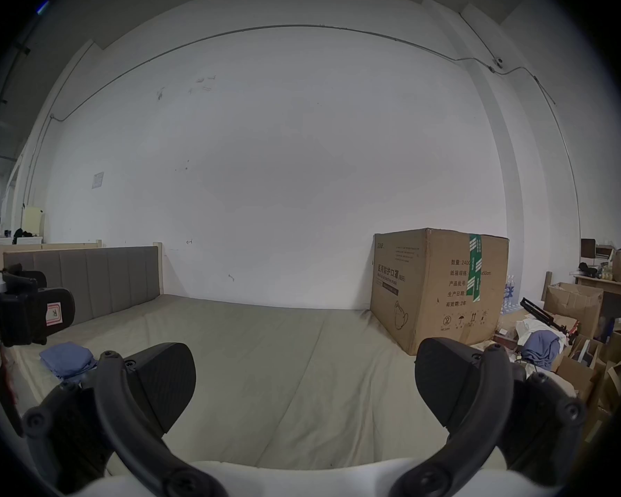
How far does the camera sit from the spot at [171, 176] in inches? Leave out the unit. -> 47.2
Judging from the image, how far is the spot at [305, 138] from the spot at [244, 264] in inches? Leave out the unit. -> 37.3
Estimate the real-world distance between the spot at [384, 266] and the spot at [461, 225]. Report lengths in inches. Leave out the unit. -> 32.8
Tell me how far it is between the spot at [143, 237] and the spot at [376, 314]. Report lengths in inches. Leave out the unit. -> 70.5
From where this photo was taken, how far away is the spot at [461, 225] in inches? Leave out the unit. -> 49.0
